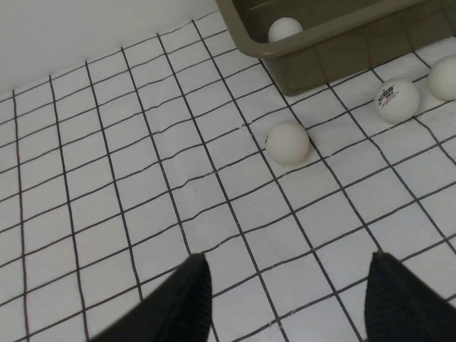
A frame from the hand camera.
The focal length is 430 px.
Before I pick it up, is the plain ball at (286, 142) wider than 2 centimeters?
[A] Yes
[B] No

[A]

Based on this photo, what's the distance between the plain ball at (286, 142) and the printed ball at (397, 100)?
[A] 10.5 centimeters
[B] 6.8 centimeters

[A]

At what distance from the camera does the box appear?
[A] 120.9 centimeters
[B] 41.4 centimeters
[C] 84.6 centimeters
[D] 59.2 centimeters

[B]

